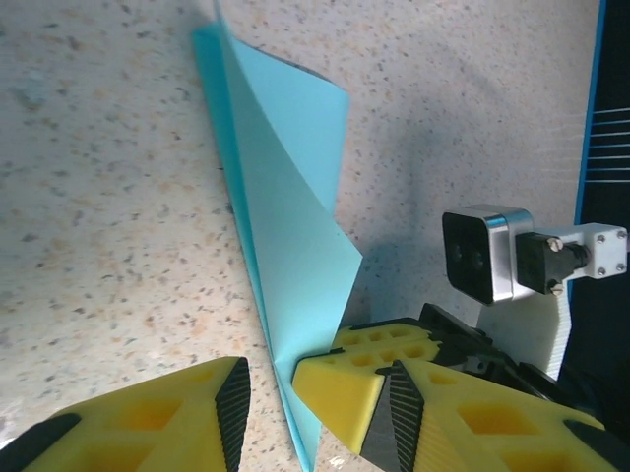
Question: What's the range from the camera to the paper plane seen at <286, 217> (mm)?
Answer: 156

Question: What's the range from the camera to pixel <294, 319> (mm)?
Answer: 165

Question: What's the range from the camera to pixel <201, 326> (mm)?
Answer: 151

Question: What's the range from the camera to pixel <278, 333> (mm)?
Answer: 166

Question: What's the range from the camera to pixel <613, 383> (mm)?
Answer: 192

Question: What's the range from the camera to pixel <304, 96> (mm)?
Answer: 177

